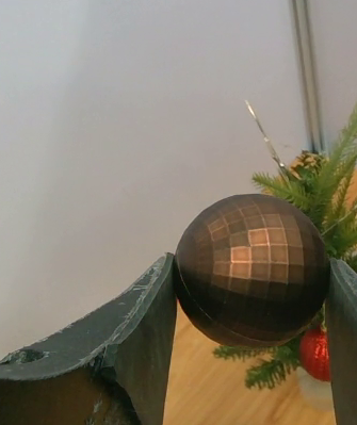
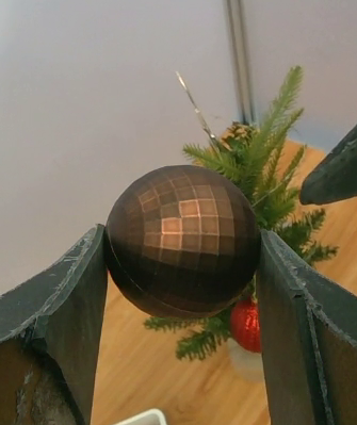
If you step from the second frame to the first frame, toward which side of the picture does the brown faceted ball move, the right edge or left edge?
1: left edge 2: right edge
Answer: 2
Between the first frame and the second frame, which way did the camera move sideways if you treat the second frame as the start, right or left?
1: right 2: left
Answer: 2
